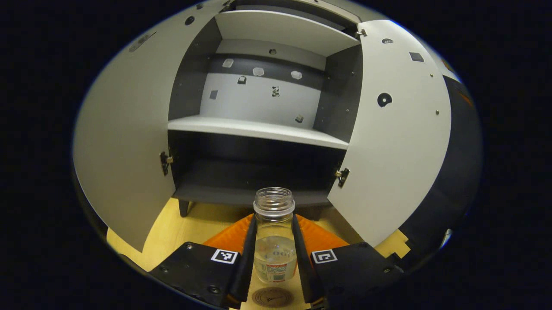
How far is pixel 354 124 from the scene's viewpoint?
32.1 cm

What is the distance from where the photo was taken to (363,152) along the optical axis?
0.890 feet

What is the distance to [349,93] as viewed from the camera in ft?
1.105

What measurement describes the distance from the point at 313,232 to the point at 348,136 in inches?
12.64

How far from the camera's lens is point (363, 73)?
10.15 inches

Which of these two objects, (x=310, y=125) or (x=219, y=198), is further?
(x=310, y=125)

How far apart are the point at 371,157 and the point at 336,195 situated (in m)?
0.153

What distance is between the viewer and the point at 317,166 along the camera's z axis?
0.470 metres

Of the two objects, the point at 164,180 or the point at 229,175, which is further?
the point at 229,175

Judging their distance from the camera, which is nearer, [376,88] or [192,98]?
[376,88]

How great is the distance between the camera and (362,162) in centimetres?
26.9

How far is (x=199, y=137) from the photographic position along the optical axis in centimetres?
45.9

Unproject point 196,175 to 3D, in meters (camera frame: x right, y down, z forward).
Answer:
(-0.240, 0.064, 0.366)

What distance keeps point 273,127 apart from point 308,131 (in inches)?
4.83

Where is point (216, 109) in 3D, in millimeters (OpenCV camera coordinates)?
(-232, -214, 478)

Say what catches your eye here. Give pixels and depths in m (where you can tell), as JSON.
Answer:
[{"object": "white two-door cabinet", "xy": [258, 128], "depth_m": 0.290}, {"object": "round brown coaster", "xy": [272, 297]}, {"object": "pale wooden table", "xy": [189, 224], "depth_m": 0.325}]

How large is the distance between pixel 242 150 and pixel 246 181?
0.550 feet

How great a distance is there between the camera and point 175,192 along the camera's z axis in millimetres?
278
